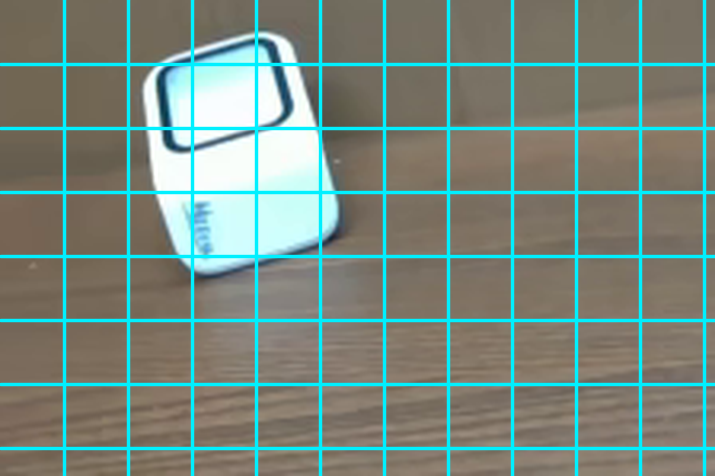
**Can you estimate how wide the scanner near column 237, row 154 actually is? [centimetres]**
Roughly 9.3 centimetres.

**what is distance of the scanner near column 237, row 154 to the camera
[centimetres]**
Somewhere near 53.4 centimetres.

